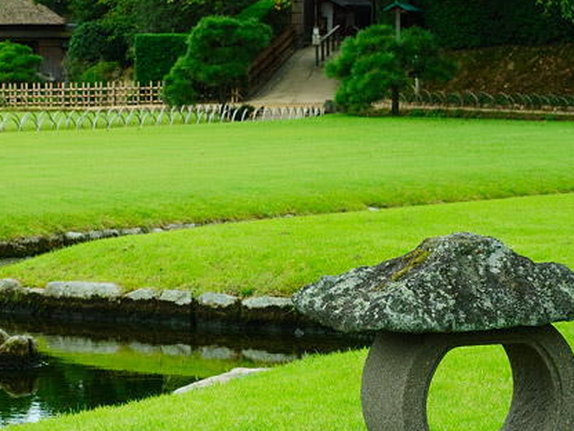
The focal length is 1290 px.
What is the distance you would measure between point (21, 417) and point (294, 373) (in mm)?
2330

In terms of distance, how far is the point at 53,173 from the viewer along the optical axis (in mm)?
24091

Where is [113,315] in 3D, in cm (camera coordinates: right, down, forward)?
(-190, 109, 1400)

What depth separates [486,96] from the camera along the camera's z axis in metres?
47.1

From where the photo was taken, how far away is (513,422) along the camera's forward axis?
5376 millimetres

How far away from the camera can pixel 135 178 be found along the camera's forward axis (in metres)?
22.8

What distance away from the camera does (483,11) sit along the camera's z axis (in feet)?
163

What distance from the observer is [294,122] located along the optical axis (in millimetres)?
42386

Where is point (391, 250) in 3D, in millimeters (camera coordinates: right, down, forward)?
(1197, 407, 14968)

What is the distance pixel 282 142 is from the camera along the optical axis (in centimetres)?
3269

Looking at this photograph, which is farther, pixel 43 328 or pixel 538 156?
pixel 538 156

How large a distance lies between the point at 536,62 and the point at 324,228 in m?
33.0

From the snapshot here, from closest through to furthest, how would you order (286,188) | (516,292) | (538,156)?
1. (516,292)
2. (286,188)
3. (538,156)

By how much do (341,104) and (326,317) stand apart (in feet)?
135

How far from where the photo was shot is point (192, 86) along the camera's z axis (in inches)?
1958

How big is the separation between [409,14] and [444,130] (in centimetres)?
1557

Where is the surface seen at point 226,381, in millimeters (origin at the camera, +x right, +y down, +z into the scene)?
(-437, 1214, 9369)

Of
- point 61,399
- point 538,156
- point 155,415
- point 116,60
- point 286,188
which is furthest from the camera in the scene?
point 116,60

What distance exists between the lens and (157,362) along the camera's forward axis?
1217cm

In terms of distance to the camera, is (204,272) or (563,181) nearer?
(204,272)

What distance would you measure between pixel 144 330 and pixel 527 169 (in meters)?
13.1

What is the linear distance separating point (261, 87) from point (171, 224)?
37098 mm

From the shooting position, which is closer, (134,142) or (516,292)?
(516,292)
